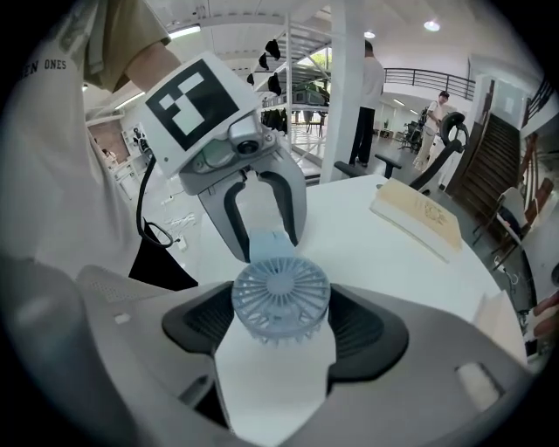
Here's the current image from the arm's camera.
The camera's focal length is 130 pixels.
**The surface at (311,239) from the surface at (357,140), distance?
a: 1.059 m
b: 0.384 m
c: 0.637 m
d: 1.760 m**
d

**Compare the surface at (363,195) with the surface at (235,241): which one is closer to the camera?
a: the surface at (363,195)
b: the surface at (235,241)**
b

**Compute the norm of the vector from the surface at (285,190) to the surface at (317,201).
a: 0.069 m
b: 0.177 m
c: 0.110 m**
b

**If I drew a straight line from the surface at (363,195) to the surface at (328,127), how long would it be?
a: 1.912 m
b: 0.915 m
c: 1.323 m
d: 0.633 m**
c

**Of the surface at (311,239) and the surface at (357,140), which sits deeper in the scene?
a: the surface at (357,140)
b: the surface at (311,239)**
a

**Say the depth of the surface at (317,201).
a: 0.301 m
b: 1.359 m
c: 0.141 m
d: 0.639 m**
a

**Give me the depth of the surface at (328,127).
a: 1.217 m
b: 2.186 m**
a

